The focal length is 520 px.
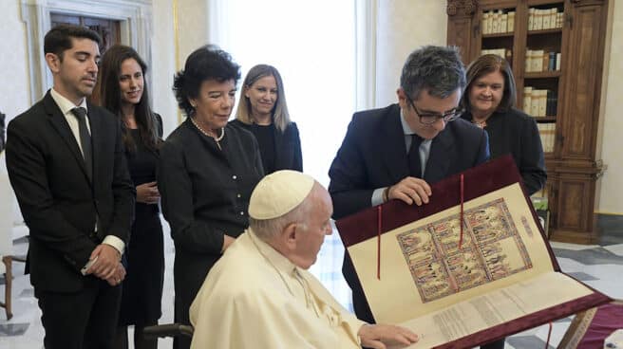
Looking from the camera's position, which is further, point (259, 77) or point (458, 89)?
point (259, 77)

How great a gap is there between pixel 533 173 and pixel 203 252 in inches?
60.1

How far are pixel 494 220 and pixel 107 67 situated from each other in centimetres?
194

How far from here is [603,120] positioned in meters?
5.45

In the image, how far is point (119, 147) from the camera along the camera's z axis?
86.5 inches

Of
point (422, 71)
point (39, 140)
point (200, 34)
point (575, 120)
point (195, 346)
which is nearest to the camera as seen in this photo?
point (195, 346)

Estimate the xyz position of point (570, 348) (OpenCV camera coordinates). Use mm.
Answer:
(921, 620, 1856)

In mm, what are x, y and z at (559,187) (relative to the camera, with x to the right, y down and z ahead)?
(2480, 128, 5211)

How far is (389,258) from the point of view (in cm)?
144

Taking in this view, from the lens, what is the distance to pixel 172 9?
253 inches

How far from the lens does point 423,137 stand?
166 centimetres

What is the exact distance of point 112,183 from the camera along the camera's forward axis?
2162 mm

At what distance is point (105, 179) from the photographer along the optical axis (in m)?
2.07

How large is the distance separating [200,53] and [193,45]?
197 inches

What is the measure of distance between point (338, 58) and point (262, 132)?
3306 millimetres

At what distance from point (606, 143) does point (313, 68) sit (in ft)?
10.9

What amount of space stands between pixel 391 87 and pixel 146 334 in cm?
532

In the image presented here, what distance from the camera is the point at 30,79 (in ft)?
16.6

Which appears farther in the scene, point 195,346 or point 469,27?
point 469,27

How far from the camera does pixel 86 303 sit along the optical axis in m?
2.00

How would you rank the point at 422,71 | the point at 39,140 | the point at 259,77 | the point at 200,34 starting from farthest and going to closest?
the point at 200,34 > the point at 259,77 > the point at 39,140 > the point at 422,71

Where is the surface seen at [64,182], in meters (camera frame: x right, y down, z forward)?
(-0.92, 0.03, 1.94)

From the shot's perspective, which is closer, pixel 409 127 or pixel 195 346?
pixel 195 346
